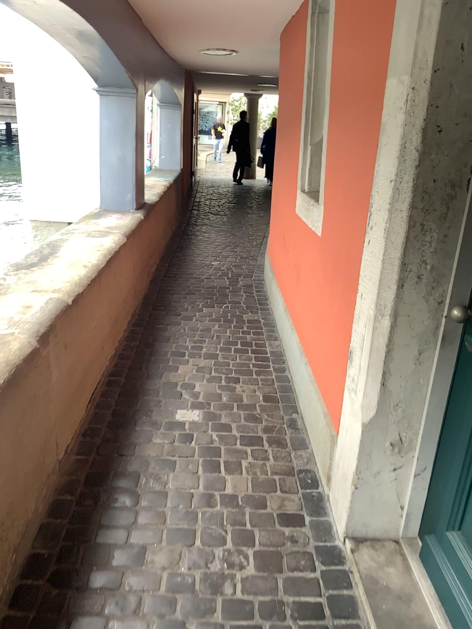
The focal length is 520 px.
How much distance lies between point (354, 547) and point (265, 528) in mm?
301

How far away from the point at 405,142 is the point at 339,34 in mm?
774

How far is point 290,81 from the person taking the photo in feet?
11.9

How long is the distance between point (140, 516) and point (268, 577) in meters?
0.49

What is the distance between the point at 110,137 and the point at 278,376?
2.24 m

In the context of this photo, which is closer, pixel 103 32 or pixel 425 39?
pixel 425 39

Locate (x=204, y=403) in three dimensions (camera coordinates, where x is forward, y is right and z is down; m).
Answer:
(2.58, -0.15, 0.47)

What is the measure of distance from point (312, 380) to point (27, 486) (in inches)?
48.4

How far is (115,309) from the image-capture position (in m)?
2.95

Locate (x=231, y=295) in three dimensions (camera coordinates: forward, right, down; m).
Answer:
(4.19, -0.03, -0.10)

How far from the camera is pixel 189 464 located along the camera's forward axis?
212 cm

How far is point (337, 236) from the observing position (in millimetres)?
2094

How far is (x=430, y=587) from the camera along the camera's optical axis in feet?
5.08

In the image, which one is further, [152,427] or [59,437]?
[152,427]

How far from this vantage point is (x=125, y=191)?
4020 millimetres

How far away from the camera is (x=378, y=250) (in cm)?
150

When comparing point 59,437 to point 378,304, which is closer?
point 378,304

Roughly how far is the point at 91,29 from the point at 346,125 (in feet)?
4.81

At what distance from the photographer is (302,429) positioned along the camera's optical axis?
7.52 ft

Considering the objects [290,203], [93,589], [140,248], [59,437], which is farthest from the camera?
[140,248]

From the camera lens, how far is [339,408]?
2072 millimetres

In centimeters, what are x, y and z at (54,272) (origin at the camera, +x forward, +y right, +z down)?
(240, -83, -16)

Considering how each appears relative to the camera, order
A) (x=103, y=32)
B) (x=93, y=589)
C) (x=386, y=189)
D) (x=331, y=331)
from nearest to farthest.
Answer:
(x=386, y=189) < (x=93, y=589) < (x=331, y=331) < (x=103, y=32)
